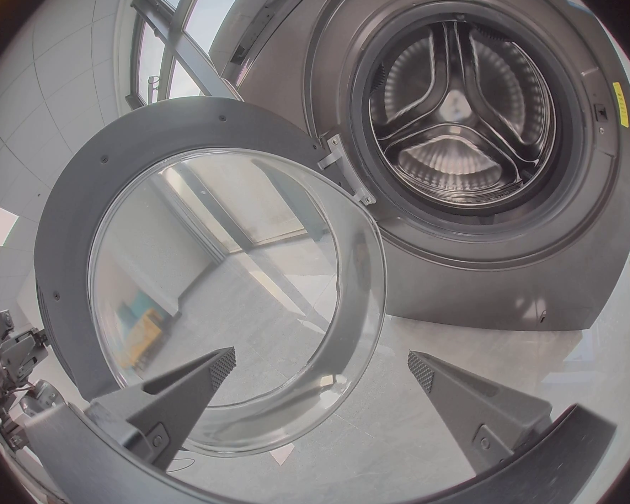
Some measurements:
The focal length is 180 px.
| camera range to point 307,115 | 25 cm |
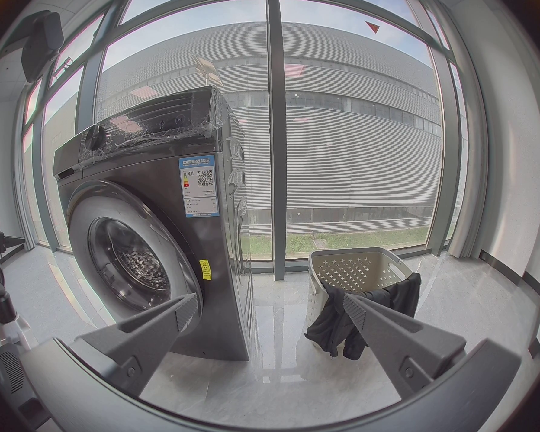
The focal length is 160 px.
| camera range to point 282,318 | 68 cm |
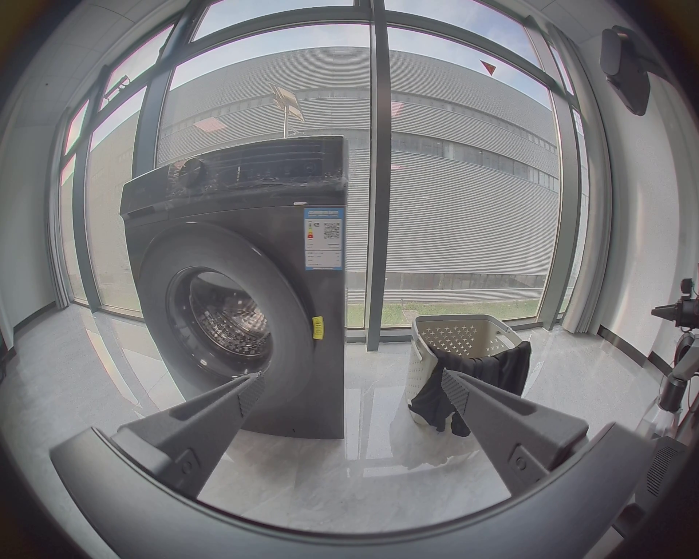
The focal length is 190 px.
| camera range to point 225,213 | 30 cm |
